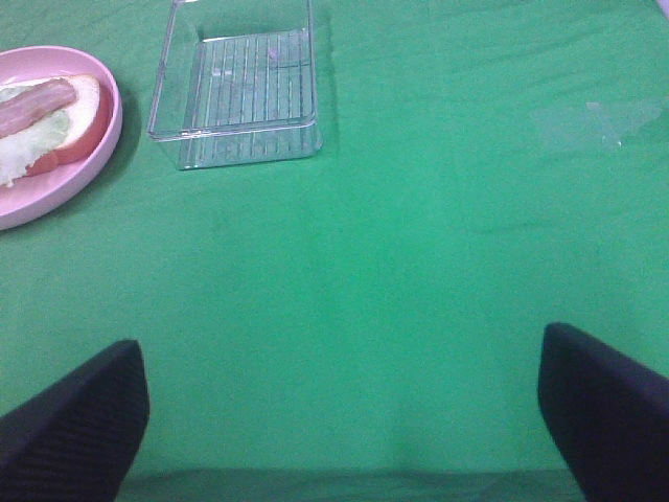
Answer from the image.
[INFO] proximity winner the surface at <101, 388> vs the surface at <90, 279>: surface at <101, 388>
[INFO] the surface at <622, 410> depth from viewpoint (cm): 9.0
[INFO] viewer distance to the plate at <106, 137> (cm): 43.2
